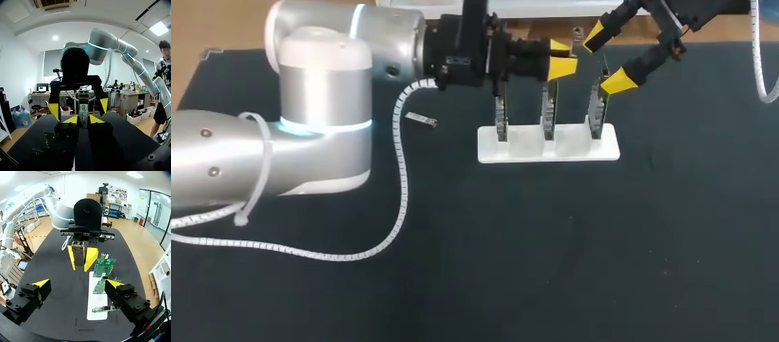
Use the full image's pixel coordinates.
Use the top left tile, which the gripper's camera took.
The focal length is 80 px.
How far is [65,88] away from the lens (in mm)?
192

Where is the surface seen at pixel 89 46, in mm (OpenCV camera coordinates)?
(17, -169, 290)

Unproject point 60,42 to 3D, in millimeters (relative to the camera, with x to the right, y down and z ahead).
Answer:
(-899, -1591, 2333)

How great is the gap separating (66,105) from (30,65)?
211.2 cm

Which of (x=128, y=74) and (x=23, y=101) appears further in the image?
(x=128, y=74)

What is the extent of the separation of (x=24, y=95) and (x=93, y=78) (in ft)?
8.921

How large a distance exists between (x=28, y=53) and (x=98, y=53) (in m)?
3.014

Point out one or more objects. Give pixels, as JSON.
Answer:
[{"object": "small optical module", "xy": [83, 106]}]

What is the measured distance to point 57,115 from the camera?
12.5 cm

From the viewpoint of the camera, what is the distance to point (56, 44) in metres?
2.417

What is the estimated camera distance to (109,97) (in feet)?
8.646

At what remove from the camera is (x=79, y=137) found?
1.070 feet

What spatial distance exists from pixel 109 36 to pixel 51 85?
0.948ft

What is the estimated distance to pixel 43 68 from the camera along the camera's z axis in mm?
2877

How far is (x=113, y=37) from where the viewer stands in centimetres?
27.1

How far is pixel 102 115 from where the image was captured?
0.146 metres

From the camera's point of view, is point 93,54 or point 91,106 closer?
point 93,54
